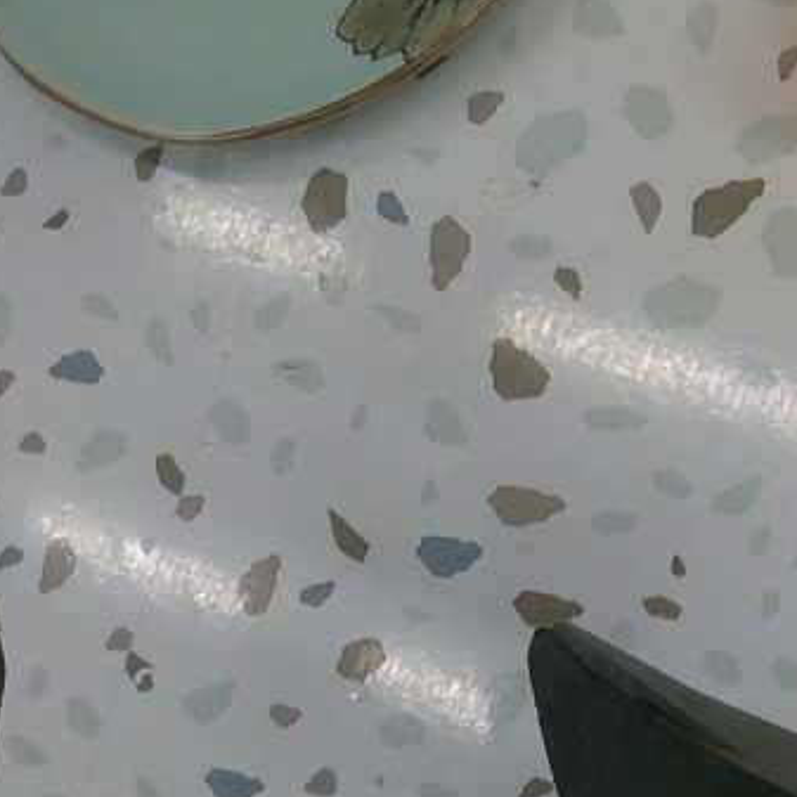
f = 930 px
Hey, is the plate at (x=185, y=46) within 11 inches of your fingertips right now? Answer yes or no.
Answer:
yes
